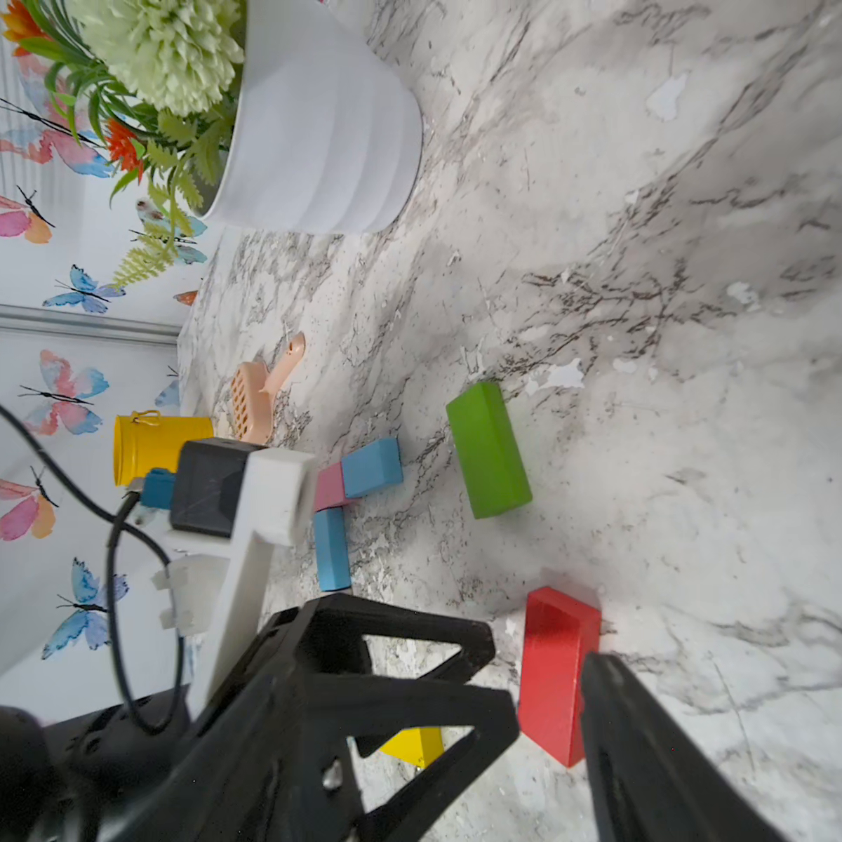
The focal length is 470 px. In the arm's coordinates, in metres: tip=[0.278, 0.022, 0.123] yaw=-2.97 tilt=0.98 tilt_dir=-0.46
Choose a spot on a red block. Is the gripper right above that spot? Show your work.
Red block: pixel (560, 618)
Spot straight below the gripper: (690, 579)
Gap right in the image ~ -0.045 m
Gap up in the image ~ -0.022 m
Image right, in the arm's axes = (cos(yaw), sin(yaw)) = (cos(-2.97), sin(-2.97)) = (-0.985, -0.171)
Image up, in the arm's axes = (-sin(yaw), cos(yaw)) = (0.171, -0.985)
Move = gap right * image right + gap up * image up = -0.045 * (-0.985, -0.171) + (-0.022) * (0.171, -0.985) = (0.041, 0.029) m
Goal = tip + move = (0.278, 0.022) + (0.041, 0.029) = (0.319, 0.051) m
Length of the move = sqrt(0.041**2 + 0.029**2) = 0.050 m
Lined up (within 0.02 m)? 0.050 >= 0.02, so no
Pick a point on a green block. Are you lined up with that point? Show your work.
Green block: pixel (480, 422)
Spot straight below the gripper: (690, 579)
Gap right in the image ~ -0.093 m
Gap up in the image ~ 0.056 m
Image right, in the arm's axes = (cos(yaw), sin(yaw)) = (cos(-2.97), sin(-2.97)) = (-0.985, -0.171)
Image up, in the arm's axes = (-sin(yaw), cos(yaw)) = (0.171, -0.985)
Move = gap right * image right + gap up * image up = -0.093 * (-0.985, -0.171) + 0.056 * (0.171, -0.985) = (0.101, -0.039) m
Goal = tip + move = (0.278, 0.022) + (0.101, -0.039) = (0.379, -0.017) m
Length of the move = sqrt(0.101**2 + (-0.039)**2) = 0.108 m
Lined up (within 0.02 m)? 0.108 >= 0.02, so no
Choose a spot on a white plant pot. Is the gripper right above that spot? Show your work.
White plant pot: pixel (325, 147)
Spot straight below the gripper: (690, 579)
Gap right in the image ~ -0.151 m
Gap up in the image ~ 0.194 m
Image right, in the arm's axes = (cos(yaw), sin(yaw)) = (cos(-2.97), sin(-2.97)) = (-0.985, -0.171)
Image up, in the arm's axes = (-sin(yaw), cos(yaw)) = (0.171, -0.985)
Move = gap right * image right + gap up * image up = -0.151 * (-0.985, -0.171) + 0.194 * (0.171, -0.985) = (0.182, -0.165) m
Goal = tip + move = (0.278, 0.022) + (0.182, -0.165) = (0.460, -0.143) m
Length of the move = sqrt(0.182**2 + (-0.165)**2) = 0.246 m
Lined up (within 0.02 m)? 0.246 >= 0.02, so no
